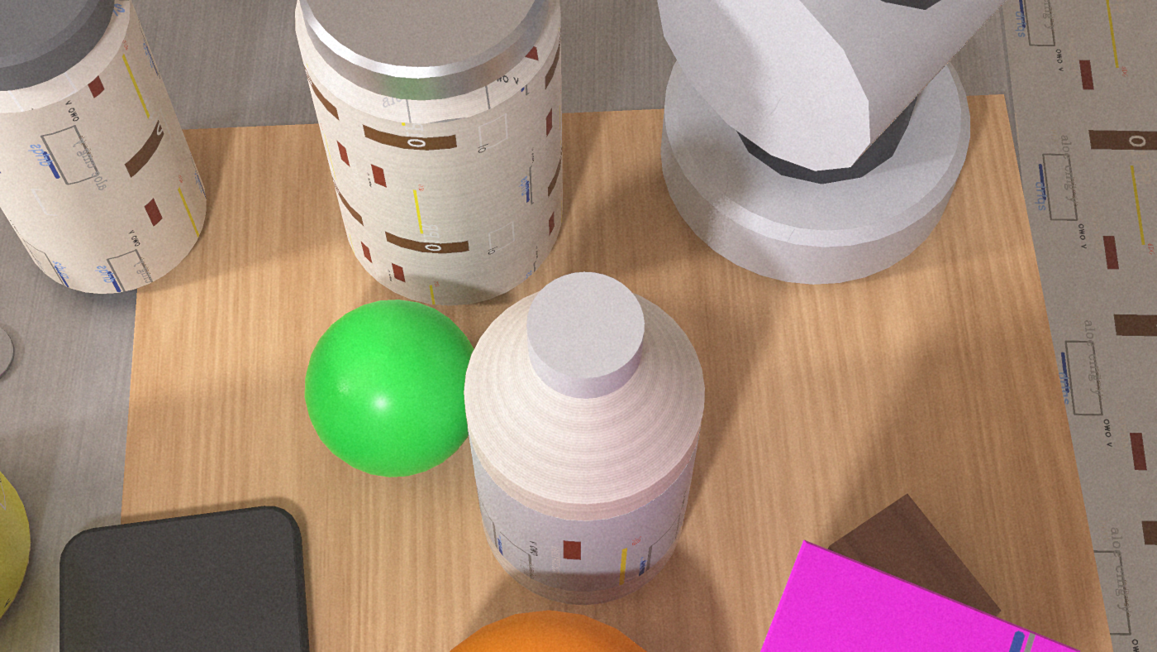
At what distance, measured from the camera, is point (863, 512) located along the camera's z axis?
0.543 m

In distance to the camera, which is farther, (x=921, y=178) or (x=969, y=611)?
(x=921, y=178)

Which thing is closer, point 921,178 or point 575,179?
point 921,178

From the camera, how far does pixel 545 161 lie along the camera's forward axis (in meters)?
0.522

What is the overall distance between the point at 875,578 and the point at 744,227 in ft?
0.697

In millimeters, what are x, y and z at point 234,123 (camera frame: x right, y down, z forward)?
(-127, -75, 611)

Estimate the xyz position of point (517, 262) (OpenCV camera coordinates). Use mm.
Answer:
(-20, -21, 558)

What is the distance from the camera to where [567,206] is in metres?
0.593

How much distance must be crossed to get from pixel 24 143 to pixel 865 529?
0.277 metres

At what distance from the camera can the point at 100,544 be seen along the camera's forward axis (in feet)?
1.735

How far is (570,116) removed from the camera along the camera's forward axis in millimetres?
610

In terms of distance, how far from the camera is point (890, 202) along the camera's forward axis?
1.818ft

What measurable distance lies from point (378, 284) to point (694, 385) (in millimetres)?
164

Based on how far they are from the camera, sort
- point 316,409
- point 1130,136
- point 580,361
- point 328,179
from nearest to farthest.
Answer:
point 580,361 → point 316,409 → point 328,179 → point 1130,136

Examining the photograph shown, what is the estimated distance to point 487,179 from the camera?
0.501 meters

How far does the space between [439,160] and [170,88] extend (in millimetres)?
178

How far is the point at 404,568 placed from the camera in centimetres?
53.4
